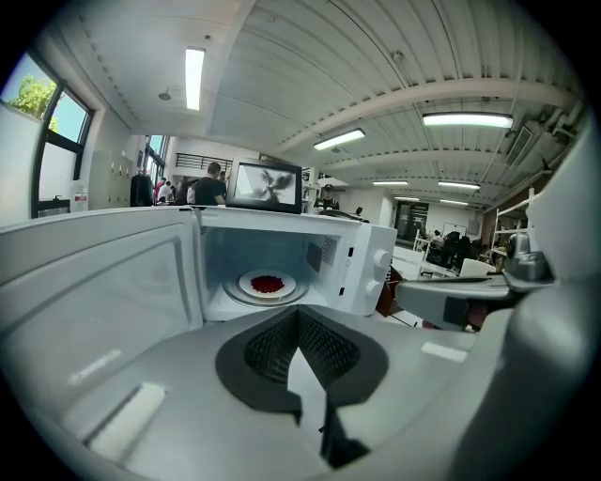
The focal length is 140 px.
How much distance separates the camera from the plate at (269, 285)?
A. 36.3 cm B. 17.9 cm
A
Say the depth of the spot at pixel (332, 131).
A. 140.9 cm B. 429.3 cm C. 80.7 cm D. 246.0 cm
D
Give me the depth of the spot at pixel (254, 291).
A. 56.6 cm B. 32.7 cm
B
